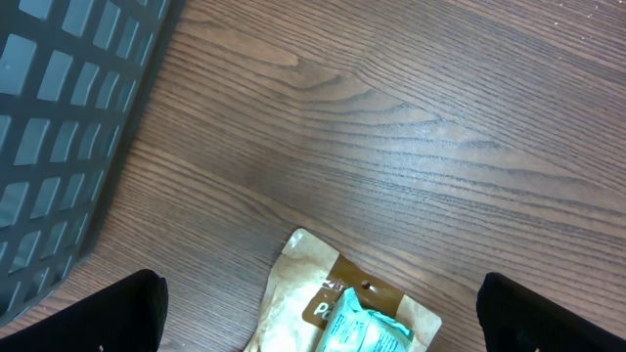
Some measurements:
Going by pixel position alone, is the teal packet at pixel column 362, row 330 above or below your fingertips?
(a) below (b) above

a

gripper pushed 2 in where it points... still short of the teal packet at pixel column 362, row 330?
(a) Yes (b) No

a

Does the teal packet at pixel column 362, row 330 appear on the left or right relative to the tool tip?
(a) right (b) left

a

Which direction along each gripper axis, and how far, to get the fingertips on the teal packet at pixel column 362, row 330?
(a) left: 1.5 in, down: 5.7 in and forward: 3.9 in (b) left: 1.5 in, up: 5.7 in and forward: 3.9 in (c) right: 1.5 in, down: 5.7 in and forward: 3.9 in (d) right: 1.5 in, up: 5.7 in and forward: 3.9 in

c

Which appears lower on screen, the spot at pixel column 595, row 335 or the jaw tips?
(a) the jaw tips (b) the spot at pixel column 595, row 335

b

